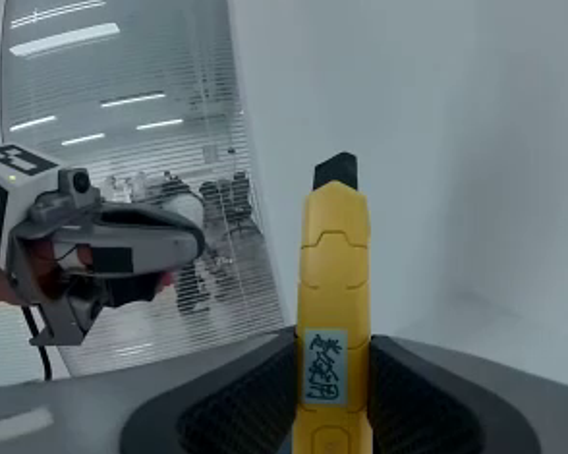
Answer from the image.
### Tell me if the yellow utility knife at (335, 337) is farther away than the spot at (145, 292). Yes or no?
no

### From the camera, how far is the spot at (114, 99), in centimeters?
approximately 84.5 cm

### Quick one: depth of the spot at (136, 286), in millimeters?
approximately 269 mm

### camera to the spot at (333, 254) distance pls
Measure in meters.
approximately 0.117 m

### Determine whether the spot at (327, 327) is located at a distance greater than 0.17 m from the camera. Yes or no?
no

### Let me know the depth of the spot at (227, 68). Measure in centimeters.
approximately 85.5 cm

